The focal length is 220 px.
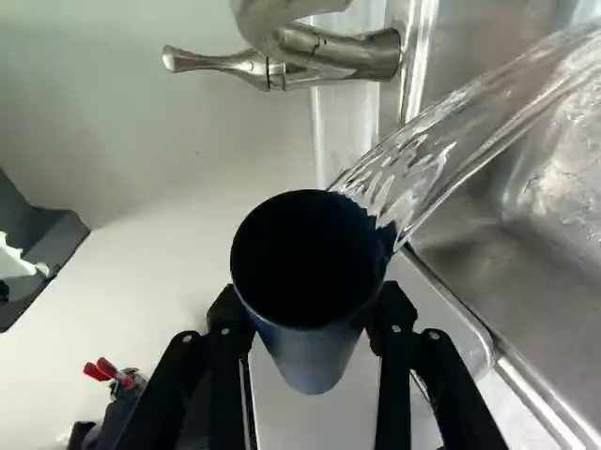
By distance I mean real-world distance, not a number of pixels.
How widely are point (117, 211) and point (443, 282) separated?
1.779 feet

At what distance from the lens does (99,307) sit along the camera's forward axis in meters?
0.486

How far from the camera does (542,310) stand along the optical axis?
26.4cm

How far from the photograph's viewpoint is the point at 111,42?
0.908 ft

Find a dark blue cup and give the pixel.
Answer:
(315, 362)

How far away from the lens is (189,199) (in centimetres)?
41.7

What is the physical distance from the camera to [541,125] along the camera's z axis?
310 millimetres

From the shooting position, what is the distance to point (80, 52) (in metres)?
0.272

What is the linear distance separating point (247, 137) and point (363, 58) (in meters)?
0.218

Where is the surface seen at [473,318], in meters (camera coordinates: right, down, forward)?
(0.192, 0.099, 0.260)

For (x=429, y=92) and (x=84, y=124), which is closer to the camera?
(x=429, y=92)

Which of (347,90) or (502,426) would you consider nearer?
(502,426)

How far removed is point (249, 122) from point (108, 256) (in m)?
0.374

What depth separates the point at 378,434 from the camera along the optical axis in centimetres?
8.0

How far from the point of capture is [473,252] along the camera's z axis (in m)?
0.348

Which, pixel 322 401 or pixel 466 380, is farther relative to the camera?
pixel 322 401

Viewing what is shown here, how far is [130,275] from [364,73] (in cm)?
56.3

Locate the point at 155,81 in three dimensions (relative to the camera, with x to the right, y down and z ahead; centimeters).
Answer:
(-21.8, -21.7, 31.3)
